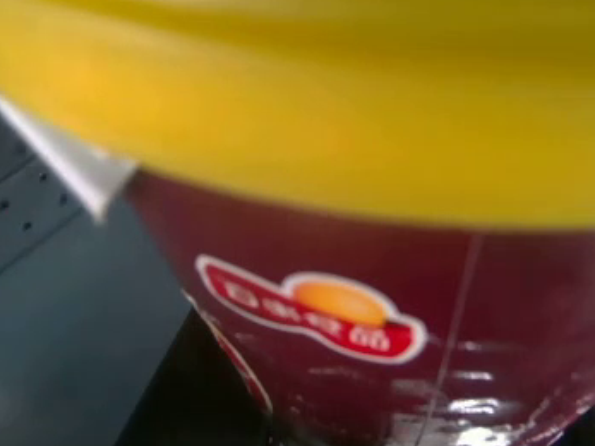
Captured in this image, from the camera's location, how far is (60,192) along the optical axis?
1.133 ft

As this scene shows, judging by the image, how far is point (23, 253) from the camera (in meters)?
0.349

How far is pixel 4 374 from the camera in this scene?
316 mm

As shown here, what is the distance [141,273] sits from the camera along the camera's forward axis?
0.337 metres

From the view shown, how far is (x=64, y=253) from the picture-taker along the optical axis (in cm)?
34.9

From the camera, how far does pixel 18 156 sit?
0.313 meters

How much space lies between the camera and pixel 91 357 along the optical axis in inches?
12.44

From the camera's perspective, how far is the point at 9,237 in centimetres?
33.7

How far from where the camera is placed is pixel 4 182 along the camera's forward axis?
12.39 inches
